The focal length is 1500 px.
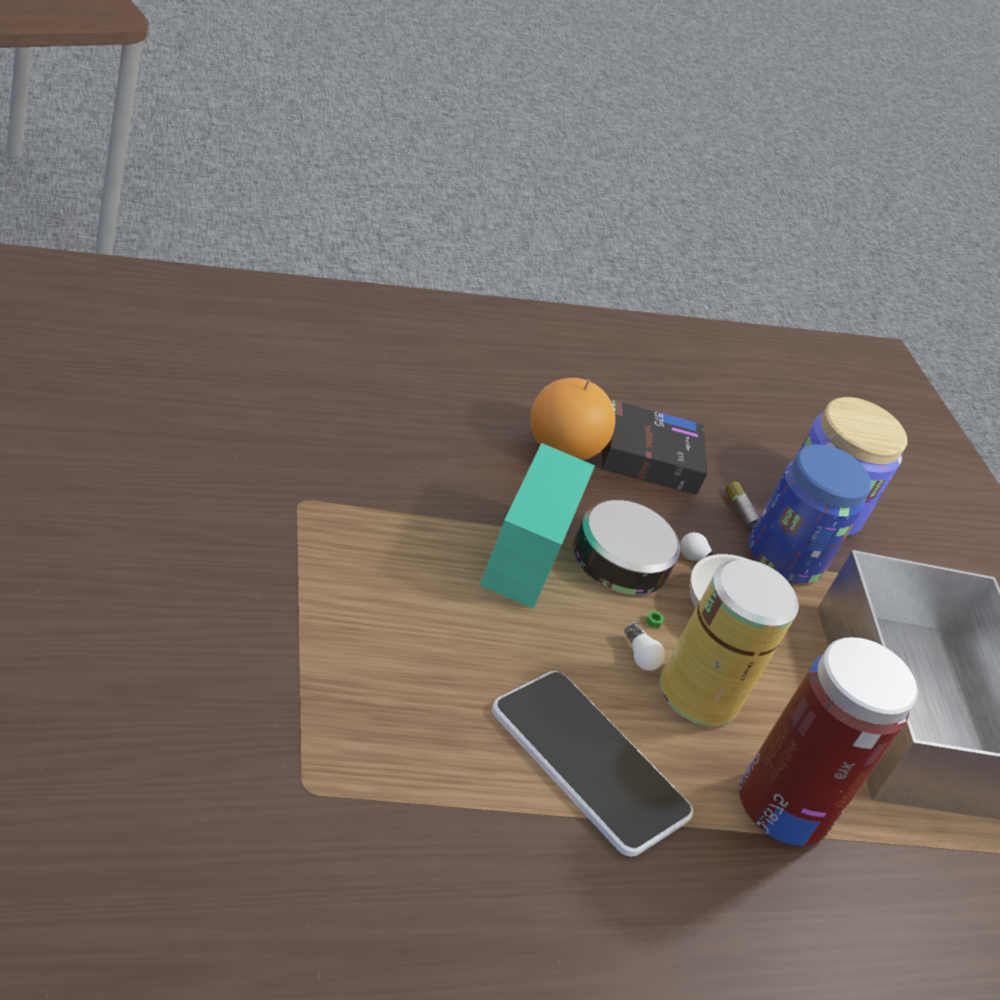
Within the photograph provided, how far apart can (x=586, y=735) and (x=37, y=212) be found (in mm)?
1885

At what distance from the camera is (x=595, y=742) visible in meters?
1.091

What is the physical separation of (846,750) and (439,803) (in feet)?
0.908

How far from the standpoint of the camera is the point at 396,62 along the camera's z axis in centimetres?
346.9

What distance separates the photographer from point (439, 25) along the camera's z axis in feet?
12.108

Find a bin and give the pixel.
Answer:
(945,670)

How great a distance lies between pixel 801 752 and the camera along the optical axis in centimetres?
102.8

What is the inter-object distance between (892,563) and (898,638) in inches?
2.90

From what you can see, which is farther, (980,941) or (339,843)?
(980,941)

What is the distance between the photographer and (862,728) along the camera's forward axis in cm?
99.6

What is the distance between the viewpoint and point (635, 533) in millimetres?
1240

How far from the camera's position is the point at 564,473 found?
3.974 ft

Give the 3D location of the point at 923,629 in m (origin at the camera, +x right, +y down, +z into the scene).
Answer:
(0.369, 0.113, 1.307)

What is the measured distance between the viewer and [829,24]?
14.762ft

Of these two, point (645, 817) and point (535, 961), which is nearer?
point (535, 961)

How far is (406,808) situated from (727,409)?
2.064 ft

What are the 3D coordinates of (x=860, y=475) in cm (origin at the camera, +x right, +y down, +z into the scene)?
(30.5, -2.1, 126.8)
